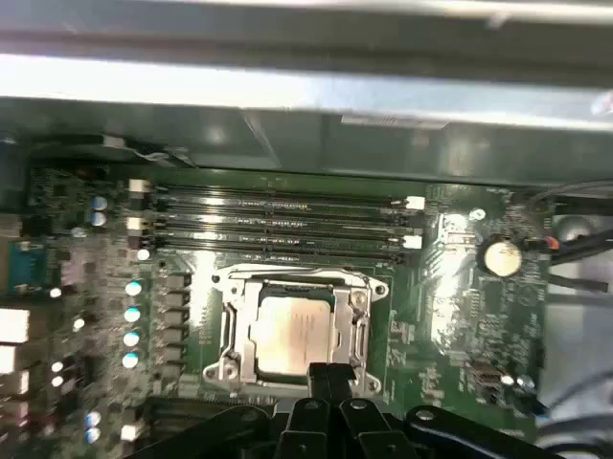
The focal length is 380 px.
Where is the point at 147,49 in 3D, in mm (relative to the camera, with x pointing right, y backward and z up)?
(-28, -68, 34)

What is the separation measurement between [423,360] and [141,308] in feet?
0.550

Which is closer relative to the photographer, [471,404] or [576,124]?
[576,124]

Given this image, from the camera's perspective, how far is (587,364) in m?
0.232

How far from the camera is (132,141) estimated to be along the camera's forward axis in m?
0.180

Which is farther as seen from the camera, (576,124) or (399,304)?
(399,304)

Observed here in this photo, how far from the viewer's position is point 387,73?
68 mm

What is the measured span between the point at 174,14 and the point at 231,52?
1.2 centimetres

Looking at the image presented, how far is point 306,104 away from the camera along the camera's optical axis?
6.8cm

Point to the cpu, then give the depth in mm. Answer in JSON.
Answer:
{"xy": [291, 339], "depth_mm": 214}

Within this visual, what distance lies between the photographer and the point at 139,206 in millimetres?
204

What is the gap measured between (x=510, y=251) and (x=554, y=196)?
0.040 m

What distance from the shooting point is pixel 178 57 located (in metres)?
0.068

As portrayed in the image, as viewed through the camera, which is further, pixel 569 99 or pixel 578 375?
pixel 578 375

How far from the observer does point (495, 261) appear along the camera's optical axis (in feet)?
0.696

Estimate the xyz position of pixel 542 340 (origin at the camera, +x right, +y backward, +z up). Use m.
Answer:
(0.138, -0.218, -0.062)

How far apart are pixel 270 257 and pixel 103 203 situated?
0.100 meters

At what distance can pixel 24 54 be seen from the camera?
6.9 cm

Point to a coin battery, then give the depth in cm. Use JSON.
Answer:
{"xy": [501, 256], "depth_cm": 21.2}
